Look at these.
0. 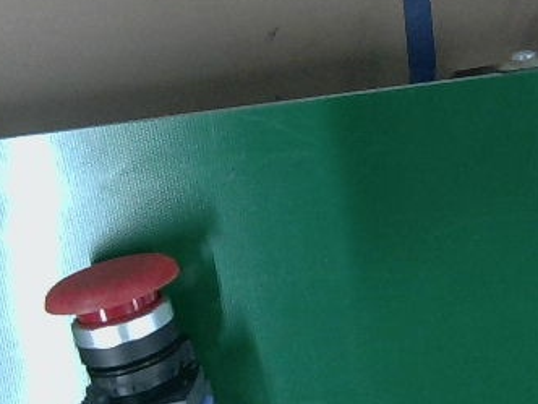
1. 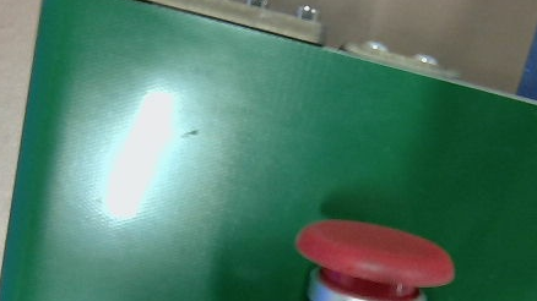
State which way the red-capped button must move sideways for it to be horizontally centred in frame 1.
left
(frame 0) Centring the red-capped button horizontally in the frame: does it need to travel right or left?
right
